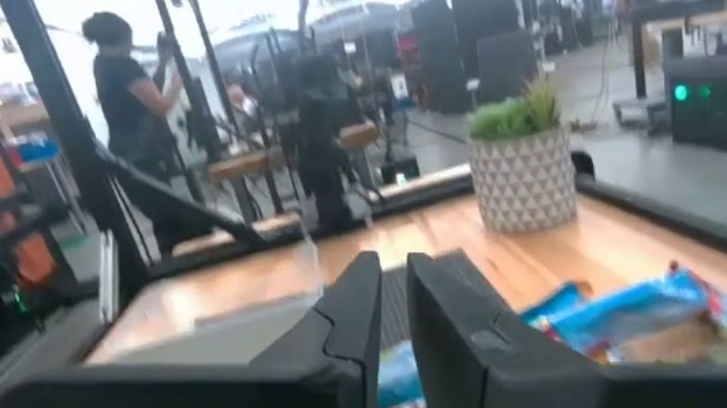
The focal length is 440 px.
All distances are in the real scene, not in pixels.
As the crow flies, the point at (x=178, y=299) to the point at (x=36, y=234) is 17 in.
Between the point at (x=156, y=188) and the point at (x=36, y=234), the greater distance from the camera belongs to the point at (x=36, y=234).
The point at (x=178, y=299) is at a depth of 25 in.
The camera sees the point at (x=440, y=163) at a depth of 140 in.
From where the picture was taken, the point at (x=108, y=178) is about 27 in away.
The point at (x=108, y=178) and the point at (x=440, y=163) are 121 in apart.
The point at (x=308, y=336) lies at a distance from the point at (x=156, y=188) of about 28 in.
